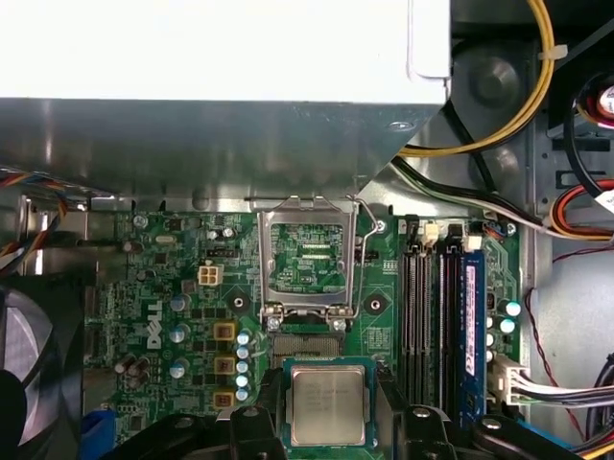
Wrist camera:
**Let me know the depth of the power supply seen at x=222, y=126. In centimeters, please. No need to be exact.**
About 9 cm.

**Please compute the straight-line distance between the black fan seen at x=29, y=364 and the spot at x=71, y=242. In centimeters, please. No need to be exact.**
About 6 cm.

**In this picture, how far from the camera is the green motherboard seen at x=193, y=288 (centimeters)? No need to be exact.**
About 21 cm.

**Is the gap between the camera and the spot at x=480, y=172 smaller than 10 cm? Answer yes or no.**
No.

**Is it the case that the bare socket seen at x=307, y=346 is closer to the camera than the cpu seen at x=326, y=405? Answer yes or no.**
No.

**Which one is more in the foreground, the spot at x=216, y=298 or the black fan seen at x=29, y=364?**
The black fan seen at x=29, y=364.

